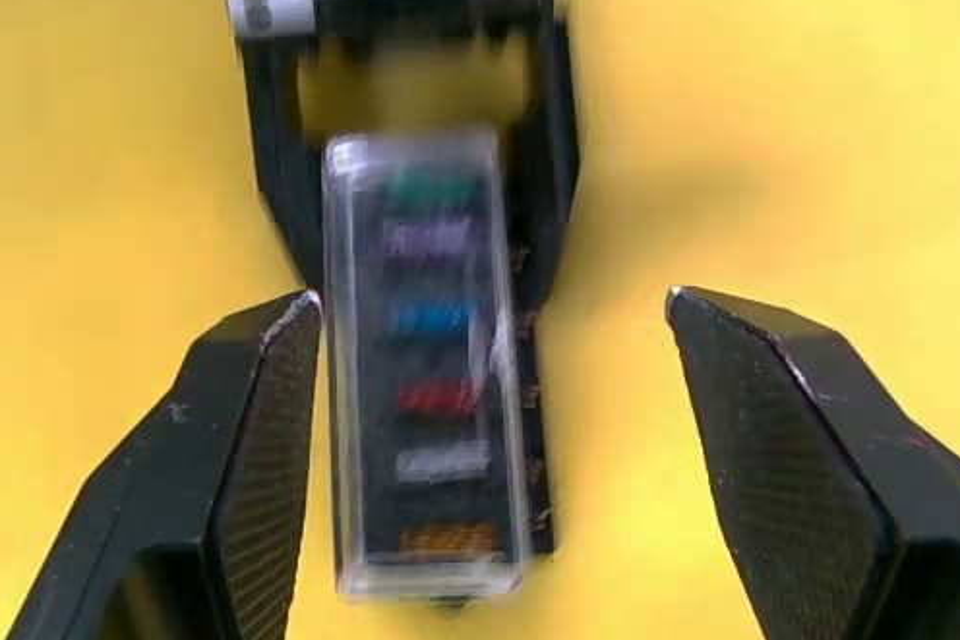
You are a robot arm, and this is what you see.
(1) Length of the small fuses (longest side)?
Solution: 96 mm
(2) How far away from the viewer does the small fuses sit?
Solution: 155 mm
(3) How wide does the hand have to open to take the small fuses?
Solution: 39 mm
